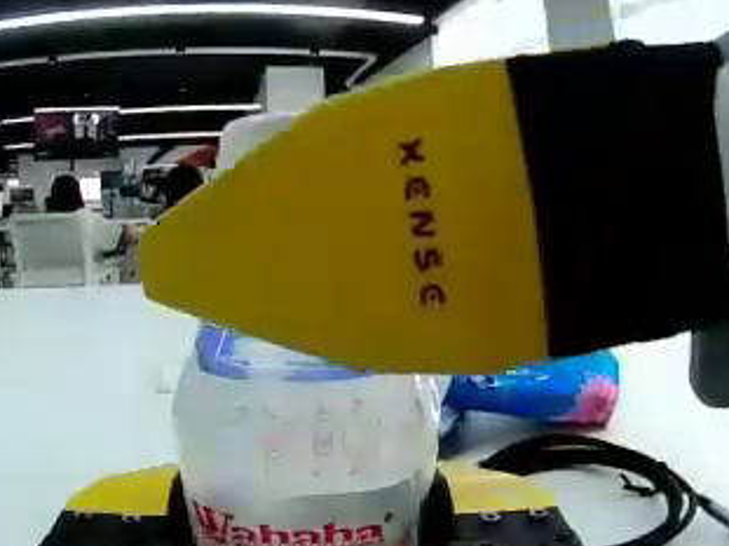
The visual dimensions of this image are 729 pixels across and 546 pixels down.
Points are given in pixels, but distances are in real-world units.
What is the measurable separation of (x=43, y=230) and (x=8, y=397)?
2.525 m

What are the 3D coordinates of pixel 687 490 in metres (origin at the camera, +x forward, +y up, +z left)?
(0.207, -0.120, -0.176)

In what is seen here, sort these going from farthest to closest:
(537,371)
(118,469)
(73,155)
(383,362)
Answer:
(73,155) > (537,371) > (118,469) > (383,362)

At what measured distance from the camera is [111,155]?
3485 mm

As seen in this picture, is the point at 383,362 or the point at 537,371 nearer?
the point at 383,362

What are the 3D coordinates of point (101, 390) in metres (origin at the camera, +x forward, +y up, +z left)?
(0.406, -0.113, 0.241)

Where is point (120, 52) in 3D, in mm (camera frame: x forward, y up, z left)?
(4799, 2516, 2784)

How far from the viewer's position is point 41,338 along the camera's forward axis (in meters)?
0.559

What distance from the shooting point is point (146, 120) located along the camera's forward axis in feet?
17.429

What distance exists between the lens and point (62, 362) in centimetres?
47.5

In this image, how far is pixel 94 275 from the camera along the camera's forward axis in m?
2.552

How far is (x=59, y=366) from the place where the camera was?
1.504 ft

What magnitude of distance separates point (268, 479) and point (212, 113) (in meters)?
6.164

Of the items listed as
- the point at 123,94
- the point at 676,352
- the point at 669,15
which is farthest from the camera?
the point at 123,94

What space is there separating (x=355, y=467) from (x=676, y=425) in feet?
1.105

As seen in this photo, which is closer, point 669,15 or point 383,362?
point 383,362

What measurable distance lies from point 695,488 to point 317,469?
271 millimetres

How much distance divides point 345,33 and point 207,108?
1.908 m

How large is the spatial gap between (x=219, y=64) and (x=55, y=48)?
202.4cm

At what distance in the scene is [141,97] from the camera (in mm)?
5238

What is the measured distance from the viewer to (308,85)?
5965 millimetres

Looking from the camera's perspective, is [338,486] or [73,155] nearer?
[338,486]

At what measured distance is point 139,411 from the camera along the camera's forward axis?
0.369 metres
